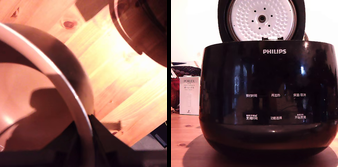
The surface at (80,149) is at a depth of 0.104 m.
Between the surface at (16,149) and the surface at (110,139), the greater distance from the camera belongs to the surface at (16,149).
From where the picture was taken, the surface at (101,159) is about 0.085 m away.
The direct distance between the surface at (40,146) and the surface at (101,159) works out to 0.119 m.
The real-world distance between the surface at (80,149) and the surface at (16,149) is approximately 0.113 m.
